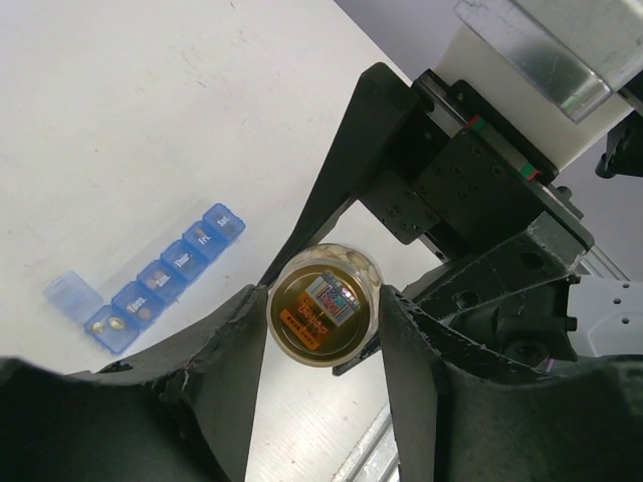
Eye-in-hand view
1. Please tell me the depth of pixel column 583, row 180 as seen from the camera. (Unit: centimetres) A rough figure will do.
roughly 59 cm
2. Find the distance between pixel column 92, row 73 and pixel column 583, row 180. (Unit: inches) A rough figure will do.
roughly 26 in
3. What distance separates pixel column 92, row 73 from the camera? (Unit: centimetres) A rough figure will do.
roughly 43 cm
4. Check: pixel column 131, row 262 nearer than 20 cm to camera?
no
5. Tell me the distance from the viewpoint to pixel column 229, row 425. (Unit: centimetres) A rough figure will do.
roughly 9 cm
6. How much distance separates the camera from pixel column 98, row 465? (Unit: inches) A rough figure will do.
roughly 2 in
